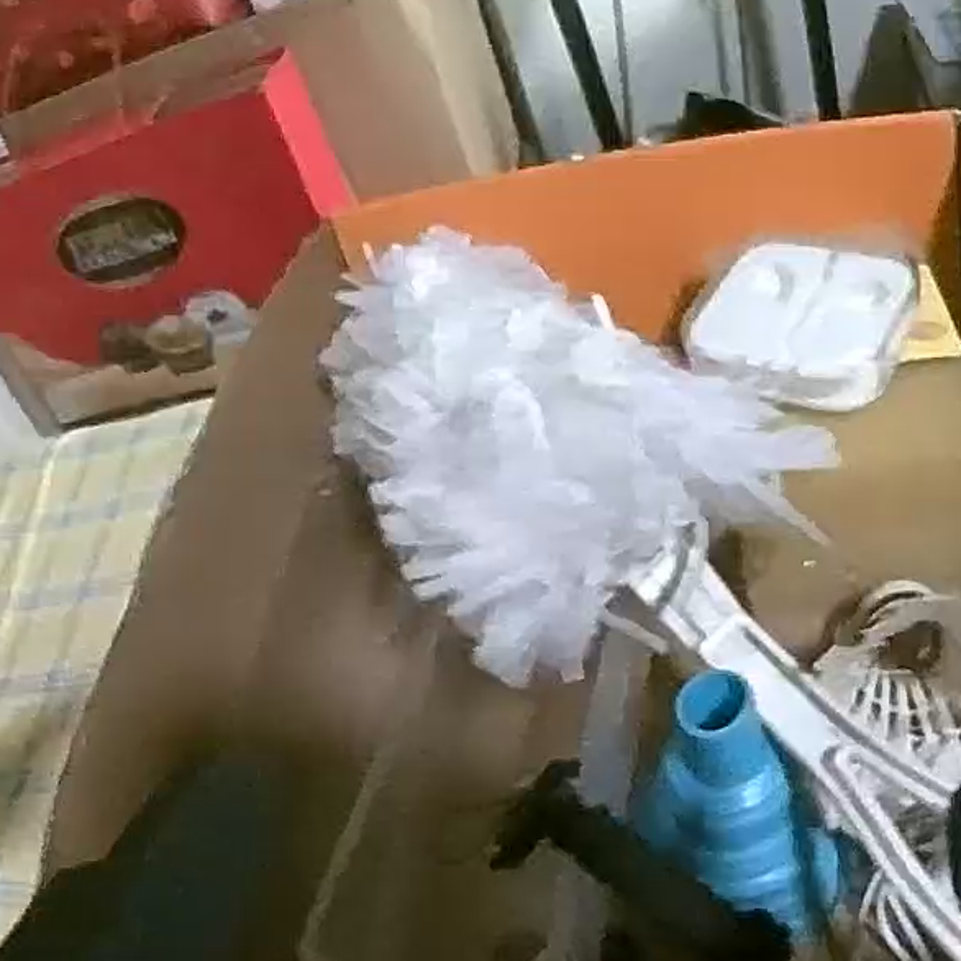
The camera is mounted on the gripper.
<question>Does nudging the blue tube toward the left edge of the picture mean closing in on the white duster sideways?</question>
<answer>Yes</answer>
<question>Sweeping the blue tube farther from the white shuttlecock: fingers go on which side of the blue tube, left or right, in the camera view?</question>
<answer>Right</answer>
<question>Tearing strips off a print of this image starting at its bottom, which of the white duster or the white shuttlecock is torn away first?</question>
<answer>The white shuttlecock</answer>
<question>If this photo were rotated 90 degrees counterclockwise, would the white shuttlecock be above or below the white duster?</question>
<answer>Above</answer>
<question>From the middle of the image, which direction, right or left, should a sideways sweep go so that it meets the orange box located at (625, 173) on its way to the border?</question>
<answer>Right</answer>
